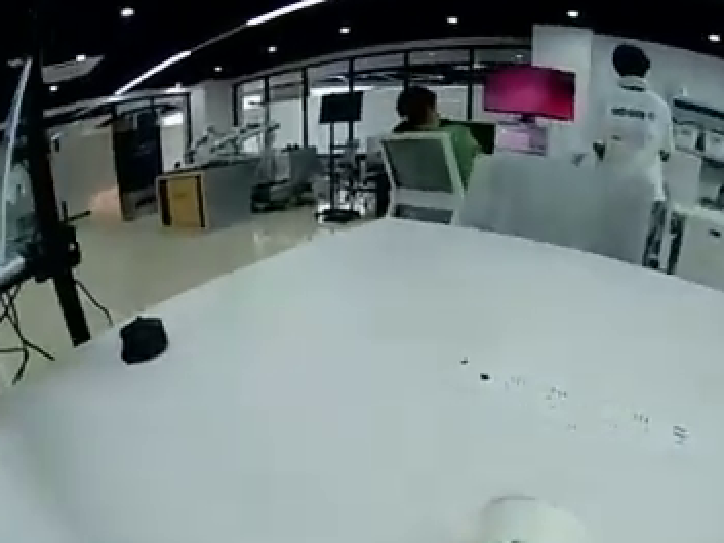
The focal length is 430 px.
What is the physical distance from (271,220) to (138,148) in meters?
2.555

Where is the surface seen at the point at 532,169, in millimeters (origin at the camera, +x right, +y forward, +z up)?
(388, 950, 259)

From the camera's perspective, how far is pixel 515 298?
60.2 centimetres

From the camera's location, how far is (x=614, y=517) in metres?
0.223

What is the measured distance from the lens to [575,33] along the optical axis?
3.822 m

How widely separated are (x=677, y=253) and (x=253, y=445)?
2.521m

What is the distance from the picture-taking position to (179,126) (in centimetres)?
577.6

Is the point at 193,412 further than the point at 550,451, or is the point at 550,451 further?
the point at 193,412

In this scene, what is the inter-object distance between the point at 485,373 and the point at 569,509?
7.17 inches

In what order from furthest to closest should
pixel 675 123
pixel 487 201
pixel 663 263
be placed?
pixel 675 123, pixel 663 263, pixel 487 201

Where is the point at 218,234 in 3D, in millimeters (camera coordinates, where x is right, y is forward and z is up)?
(-1541, 4505, 451)

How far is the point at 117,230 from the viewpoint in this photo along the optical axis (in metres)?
5.314

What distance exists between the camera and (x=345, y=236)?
0.970m

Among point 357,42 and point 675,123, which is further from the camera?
point 357,42

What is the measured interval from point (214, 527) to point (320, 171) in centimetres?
531.0

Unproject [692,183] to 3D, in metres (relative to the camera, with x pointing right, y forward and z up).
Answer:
(1.961, 2.066, 0.687)

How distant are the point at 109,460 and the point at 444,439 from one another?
0.958 feet

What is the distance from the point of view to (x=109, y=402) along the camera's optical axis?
0.389 m

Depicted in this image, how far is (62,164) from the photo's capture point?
5.065 meters

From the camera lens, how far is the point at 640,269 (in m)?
0.774

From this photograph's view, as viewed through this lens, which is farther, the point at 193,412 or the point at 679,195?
the point at 679,195

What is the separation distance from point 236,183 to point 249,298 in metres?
4.581

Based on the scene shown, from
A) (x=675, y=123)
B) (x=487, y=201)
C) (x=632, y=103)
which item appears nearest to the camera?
(x=487, y=201)
